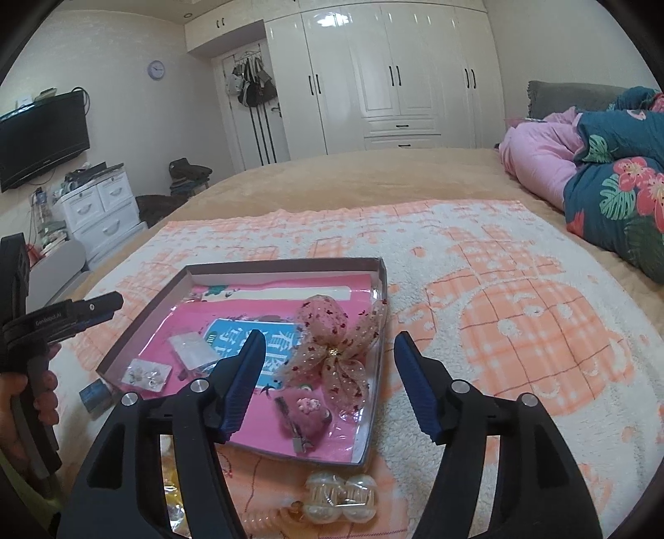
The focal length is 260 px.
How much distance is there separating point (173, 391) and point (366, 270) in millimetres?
261

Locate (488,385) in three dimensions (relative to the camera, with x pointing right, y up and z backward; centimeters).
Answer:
(13.1, -9.4, -16.6)

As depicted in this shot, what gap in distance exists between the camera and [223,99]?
8.532 ft

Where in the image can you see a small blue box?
(96, 398)

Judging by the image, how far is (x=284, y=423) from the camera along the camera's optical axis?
0.162 meters

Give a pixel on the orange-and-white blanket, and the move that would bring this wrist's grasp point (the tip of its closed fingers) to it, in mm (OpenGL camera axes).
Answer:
(519, 332), offset (192, -24, -72)

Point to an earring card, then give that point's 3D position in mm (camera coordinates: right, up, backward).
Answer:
[147,373], at (-203, -113, -214)

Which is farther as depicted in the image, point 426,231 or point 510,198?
point 510,198

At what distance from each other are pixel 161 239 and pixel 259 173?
2.845 ft

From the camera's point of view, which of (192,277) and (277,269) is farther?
(192,277)

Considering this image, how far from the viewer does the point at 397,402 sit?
0.178m

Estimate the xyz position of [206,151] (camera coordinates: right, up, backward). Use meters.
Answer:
(-1.468, 1.450, -2.542)

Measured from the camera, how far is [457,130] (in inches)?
81.18

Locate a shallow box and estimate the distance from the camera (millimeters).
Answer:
[380,265], 285 millimeters

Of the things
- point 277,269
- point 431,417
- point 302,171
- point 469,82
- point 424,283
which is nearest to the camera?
point 431,417

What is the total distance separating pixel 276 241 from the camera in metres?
0.463

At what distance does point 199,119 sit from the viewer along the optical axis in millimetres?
2313

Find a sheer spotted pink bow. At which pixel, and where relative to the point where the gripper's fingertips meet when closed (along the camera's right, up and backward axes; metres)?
(332, 342), offset (0.001, -0.024, -0.085)

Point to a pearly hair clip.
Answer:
[340, 498]

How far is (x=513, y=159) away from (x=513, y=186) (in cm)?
8.8

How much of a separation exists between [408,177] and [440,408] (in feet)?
2.692

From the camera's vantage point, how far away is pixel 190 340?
0.815ft

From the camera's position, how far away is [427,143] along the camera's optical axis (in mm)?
2212
